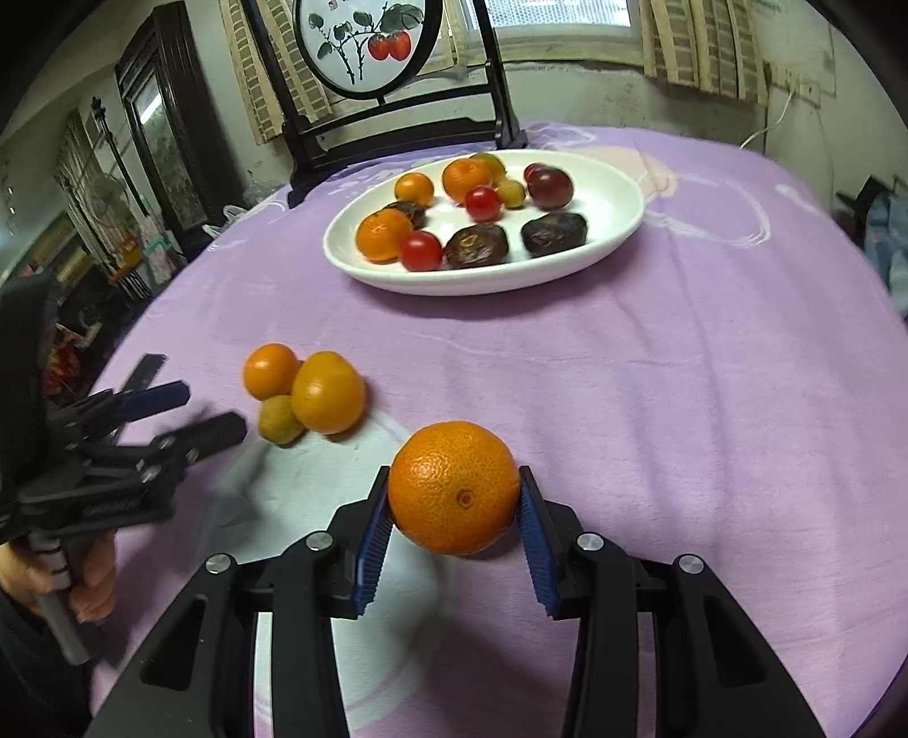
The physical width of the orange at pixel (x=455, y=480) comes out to 0.039 metres.
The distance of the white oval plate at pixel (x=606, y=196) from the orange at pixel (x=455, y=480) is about 0.268 metres.
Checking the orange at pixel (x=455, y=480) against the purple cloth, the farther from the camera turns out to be the purple cloth.
